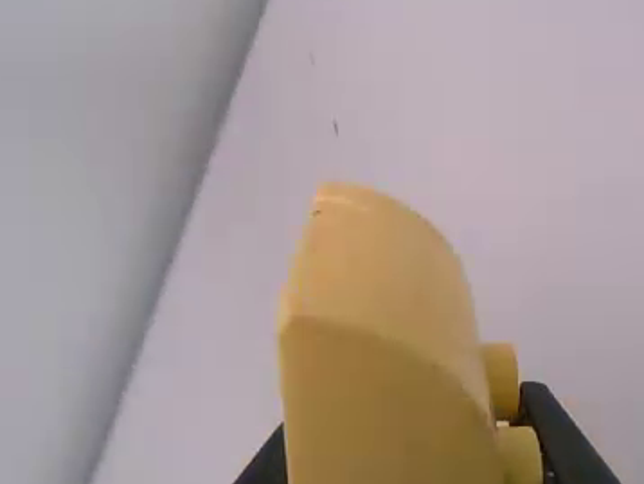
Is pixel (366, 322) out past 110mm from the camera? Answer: no
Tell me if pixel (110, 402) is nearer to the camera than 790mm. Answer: yes
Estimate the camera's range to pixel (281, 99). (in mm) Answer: I'd estimate 419mm.
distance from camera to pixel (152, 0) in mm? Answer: Approximately 412mm.
